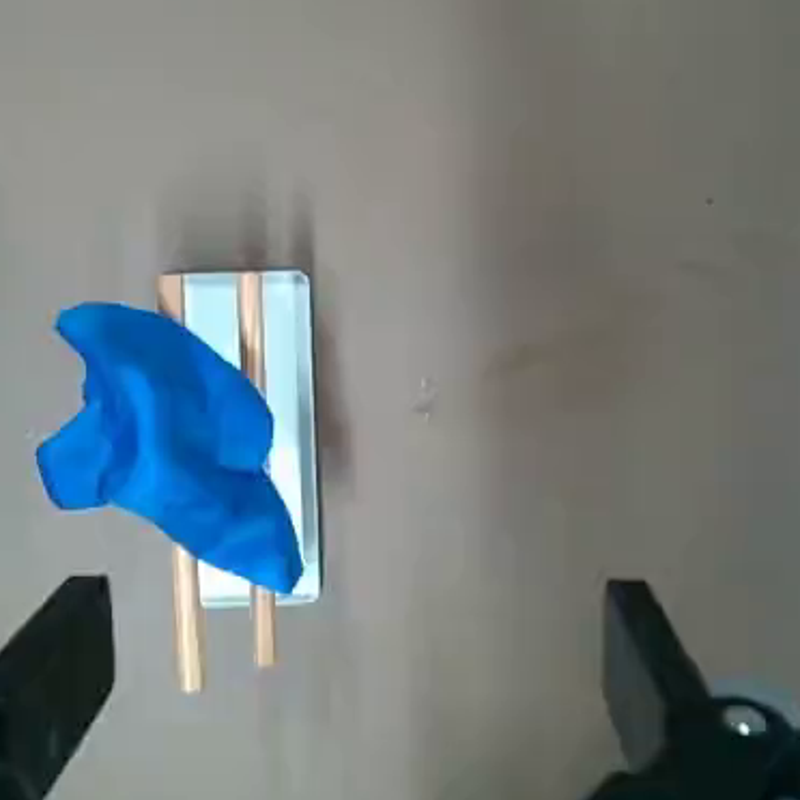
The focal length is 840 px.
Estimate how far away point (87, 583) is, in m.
0.135
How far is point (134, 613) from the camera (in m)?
0.610
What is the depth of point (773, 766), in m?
0.088
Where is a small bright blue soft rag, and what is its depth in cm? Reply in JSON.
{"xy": [168, 444], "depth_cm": 42.4}
